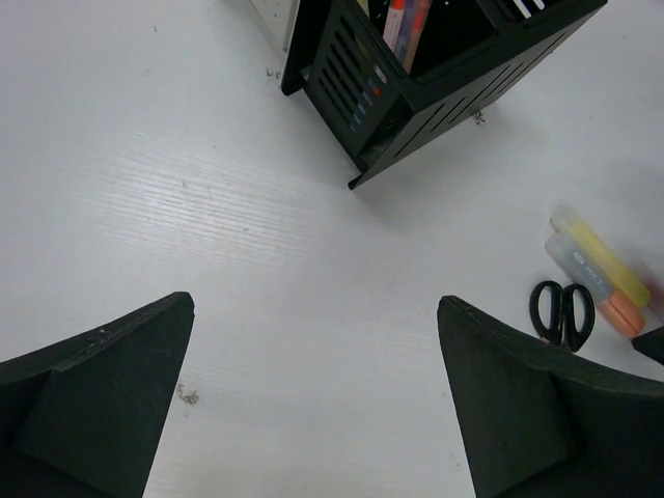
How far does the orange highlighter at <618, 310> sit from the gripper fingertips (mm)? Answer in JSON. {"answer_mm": 351}
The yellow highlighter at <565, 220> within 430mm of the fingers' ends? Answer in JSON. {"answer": true}
